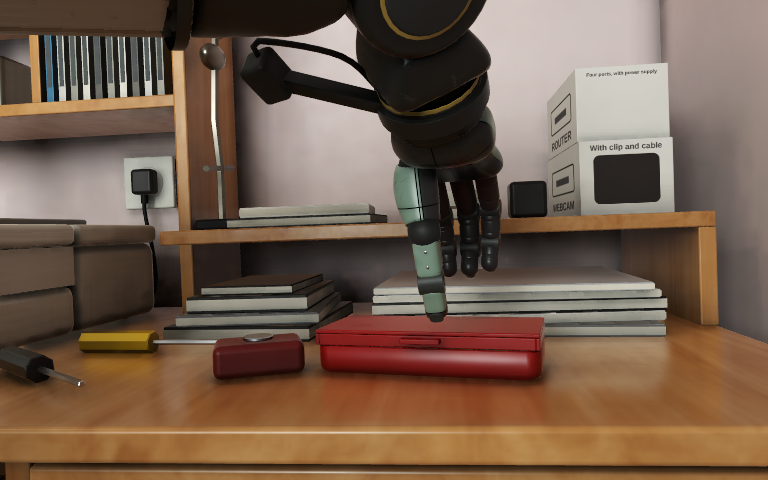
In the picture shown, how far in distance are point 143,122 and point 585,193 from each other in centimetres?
61.6

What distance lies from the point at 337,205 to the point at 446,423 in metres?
0.375

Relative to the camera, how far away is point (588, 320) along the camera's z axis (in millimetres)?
566

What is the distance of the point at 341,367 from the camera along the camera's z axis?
443mm

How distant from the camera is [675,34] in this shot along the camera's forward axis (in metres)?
0.792

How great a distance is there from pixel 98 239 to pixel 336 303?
30.0cm

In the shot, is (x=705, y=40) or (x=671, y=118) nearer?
(x=705, y=40)

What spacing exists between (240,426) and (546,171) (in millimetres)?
662

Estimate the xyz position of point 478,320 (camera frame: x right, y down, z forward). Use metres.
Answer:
(0.076, 0.065, 0.464)

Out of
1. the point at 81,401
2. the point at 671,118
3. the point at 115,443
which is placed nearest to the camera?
the point at 115,443

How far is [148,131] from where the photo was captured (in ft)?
2.961

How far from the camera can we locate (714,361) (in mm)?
441

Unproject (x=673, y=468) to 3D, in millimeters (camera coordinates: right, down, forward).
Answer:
(160, 126, 317)

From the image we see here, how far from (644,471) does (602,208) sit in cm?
37.2

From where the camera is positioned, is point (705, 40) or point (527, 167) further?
point (527, 167)

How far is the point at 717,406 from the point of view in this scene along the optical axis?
1.101 feet

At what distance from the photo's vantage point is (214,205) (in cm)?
80.8

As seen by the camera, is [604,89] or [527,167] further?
[527,167]

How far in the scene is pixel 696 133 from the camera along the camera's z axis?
738 millimetres

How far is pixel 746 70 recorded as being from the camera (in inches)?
24.16

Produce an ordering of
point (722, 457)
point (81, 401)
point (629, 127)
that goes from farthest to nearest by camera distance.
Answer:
point (629, 127), point (81, 401), point (722, 457)

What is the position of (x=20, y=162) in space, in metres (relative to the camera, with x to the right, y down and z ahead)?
(-0.603, -0.129, 0.952)

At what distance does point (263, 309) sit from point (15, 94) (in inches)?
21.05
